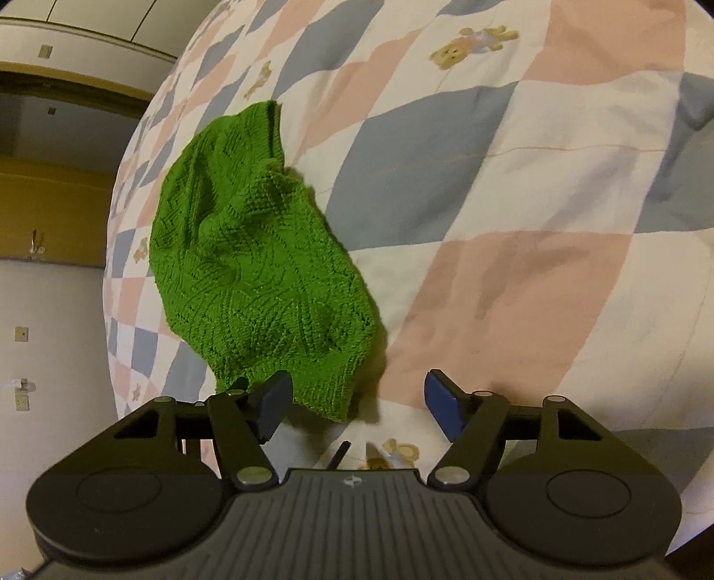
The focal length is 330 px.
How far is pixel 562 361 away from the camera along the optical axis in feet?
0.545

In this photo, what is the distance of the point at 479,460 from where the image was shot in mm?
63

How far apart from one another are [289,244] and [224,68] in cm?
51.6

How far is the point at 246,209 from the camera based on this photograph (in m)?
0.331

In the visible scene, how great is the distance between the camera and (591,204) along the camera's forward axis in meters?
0.161

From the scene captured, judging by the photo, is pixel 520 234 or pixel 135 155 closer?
pixel 520 234

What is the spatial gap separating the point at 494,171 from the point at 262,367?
239 millimetres

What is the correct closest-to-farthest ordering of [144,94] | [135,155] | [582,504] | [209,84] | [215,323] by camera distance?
[582,504], [215,323], [209,84], [135,155], [144,94]

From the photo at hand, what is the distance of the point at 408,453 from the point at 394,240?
0.531 feet

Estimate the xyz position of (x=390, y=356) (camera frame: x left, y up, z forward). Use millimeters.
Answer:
(-28, -40, 253)

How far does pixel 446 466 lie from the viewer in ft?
0.201

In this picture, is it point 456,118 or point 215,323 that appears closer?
point 456,118

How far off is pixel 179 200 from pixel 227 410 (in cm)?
47.7

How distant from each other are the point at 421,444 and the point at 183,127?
773 mm

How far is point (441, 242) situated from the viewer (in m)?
0.226

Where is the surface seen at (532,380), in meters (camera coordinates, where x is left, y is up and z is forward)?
(-0.108, -0.046, 0.179)

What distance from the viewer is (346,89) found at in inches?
12.24

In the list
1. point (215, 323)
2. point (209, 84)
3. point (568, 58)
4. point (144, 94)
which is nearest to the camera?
point (568, 58)

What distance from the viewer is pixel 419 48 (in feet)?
0.773

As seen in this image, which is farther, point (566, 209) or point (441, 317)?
point (441, 317)

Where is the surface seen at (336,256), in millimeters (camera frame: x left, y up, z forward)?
(15, 40, 274)

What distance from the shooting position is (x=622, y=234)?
0.150 meters

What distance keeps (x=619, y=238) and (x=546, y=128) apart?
3.41 inches
